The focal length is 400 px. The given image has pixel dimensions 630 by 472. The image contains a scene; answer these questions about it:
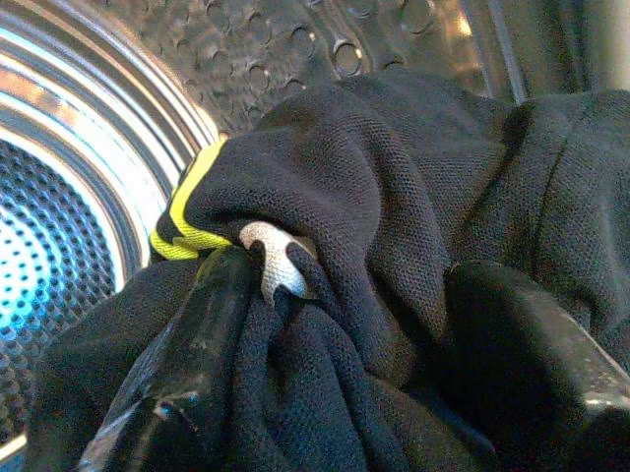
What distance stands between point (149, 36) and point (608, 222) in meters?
0.442

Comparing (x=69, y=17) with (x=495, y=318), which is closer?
(x=495, y=318)

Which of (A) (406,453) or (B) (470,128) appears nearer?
(A) (406,453)

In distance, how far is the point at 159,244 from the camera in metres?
0.109

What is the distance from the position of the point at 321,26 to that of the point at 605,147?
25.6cm

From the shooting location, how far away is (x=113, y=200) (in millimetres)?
458

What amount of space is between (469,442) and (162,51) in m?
0.454

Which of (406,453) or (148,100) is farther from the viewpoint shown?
(148,100)

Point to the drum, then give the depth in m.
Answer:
(89, 196), 0.445 m

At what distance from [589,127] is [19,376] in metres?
0.513

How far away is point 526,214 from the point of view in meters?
0.092

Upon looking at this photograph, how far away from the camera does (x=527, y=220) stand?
91 mm

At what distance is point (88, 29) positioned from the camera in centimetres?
38.9

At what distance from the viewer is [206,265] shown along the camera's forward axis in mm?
92

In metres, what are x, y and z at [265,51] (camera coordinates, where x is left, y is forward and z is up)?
(0.047, 0.357, 0.163)

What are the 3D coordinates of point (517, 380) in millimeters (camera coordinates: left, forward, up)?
(-35, 69, -25)

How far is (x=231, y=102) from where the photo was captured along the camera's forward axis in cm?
43.6

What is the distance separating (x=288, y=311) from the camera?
0.084 meters
